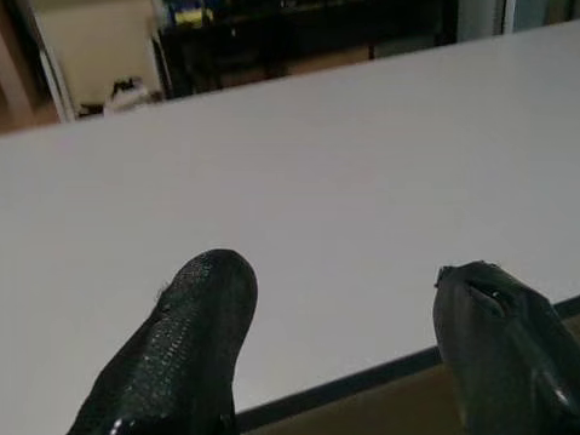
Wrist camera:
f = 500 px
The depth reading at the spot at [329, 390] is 10 inches.
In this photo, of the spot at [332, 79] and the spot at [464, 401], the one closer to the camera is the spot at [464, 401].
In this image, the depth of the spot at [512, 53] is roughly 34 inches.
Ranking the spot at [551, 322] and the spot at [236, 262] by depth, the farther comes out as the spot at [236, 262].
